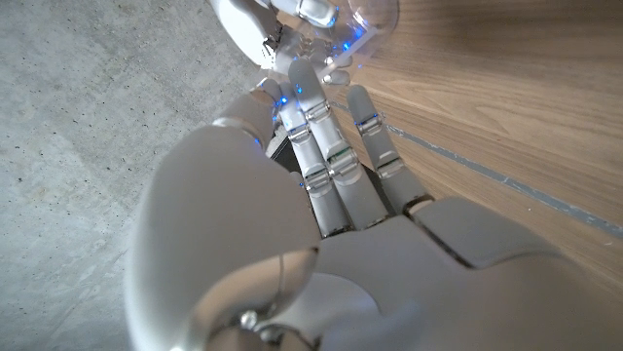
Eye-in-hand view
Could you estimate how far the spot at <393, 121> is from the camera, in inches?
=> 14.3
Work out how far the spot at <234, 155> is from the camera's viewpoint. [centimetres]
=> 6.2
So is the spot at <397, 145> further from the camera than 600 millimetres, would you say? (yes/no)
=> no
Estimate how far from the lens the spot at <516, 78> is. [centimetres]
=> 17.5
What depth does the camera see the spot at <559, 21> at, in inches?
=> 5.3
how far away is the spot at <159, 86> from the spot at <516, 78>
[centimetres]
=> 80.6
